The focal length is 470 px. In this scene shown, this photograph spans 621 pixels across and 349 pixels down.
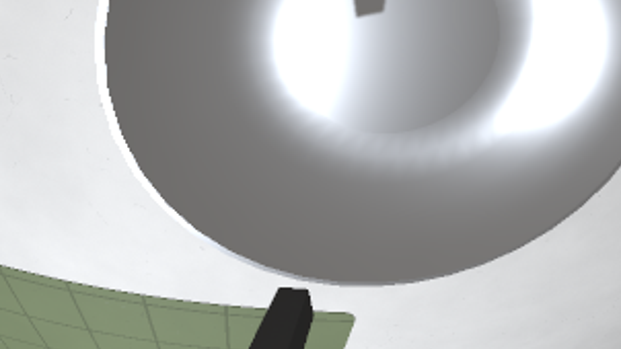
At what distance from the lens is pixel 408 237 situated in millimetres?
198

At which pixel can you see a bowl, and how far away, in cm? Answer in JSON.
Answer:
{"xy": [387, 21], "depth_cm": 15.2}

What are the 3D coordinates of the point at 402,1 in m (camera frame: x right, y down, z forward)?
(0.029, -0.058, 0.146)

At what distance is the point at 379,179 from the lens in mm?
196

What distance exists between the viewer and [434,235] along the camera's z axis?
197 mm

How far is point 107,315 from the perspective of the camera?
0.292m

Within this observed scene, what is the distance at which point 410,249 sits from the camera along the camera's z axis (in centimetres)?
19.8

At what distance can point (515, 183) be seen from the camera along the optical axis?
0.183 m

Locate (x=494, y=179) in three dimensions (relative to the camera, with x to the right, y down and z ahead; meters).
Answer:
(0.078, 0.003, 0.187)

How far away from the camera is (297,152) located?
0.613ft

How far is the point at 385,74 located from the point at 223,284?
6.29 inches

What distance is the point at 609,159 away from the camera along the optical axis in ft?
0.507
